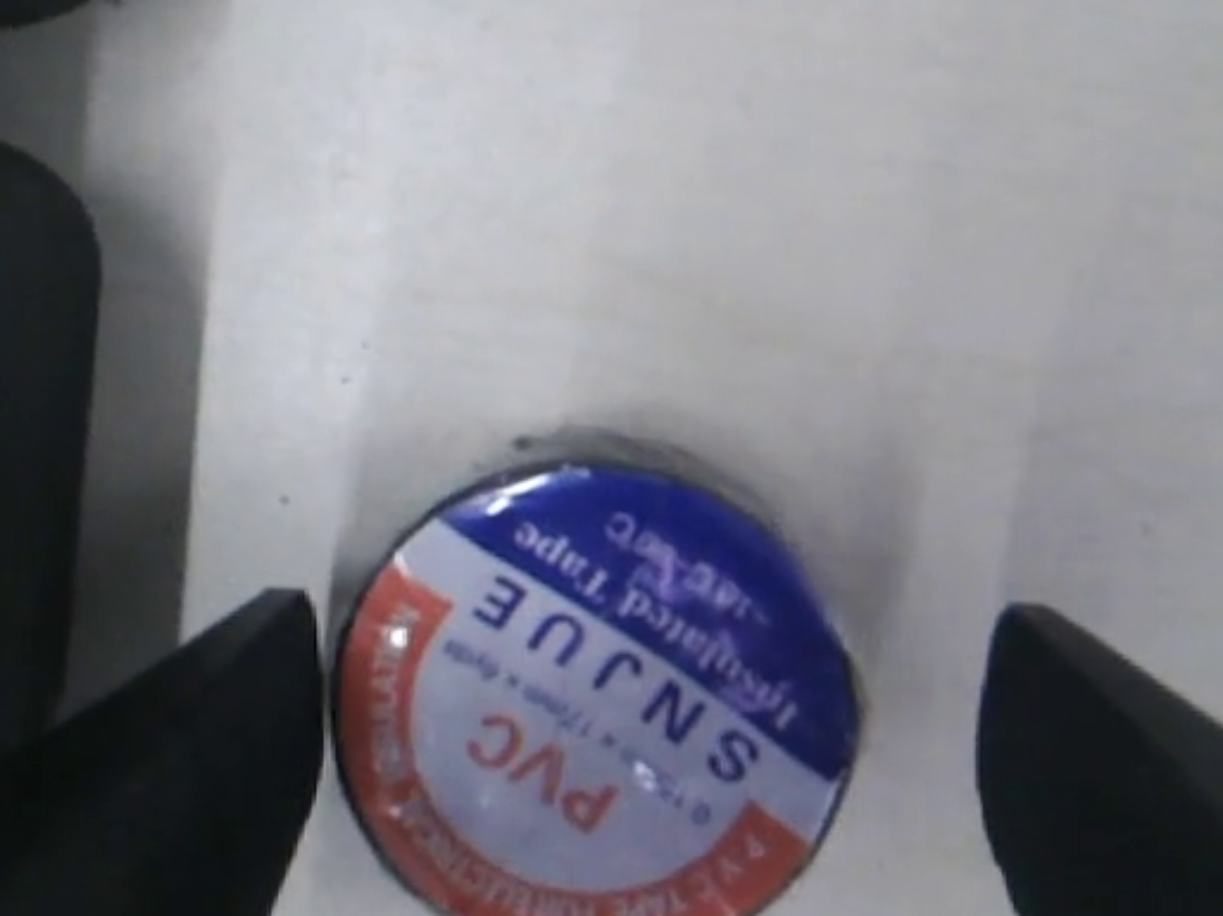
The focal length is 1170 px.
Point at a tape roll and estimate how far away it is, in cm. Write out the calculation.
Location: (593, 719)
Edges: (367, 836), (810, 590)
Size in pixels = √((810 − 367)² + (836 − 590)²) = 507 px
Real size ≈ 5.0 cm
Distance = focal length × real size / size in pixels = 1170 × 5.0 / 507 = 11.5 cm
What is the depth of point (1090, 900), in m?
0.095
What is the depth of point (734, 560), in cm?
11.3
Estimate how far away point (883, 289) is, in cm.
12.6
